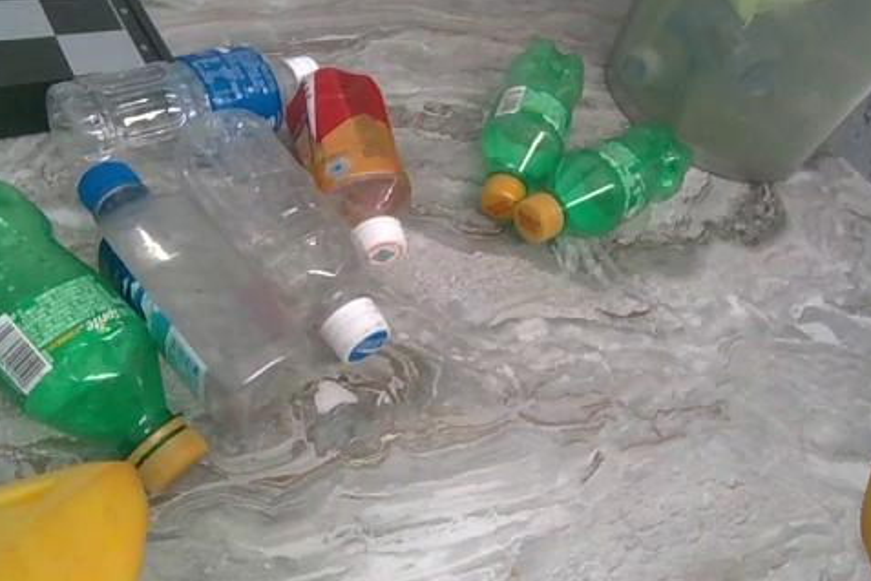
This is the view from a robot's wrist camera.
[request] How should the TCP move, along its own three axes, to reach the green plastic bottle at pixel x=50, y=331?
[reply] 18.6 cm to the left, 9.2 cm down, 17.7 cm forward
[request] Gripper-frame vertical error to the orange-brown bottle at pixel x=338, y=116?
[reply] 5.3 cm down
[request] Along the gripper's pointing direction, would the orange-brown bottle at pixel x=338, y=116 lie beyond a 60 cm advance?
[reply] no
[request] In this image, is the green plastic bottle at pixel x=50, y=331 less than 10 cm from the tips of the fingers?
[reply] no
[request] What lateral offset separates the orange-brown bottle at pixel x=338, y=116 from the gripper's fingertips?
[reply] 9.8 cm to the left
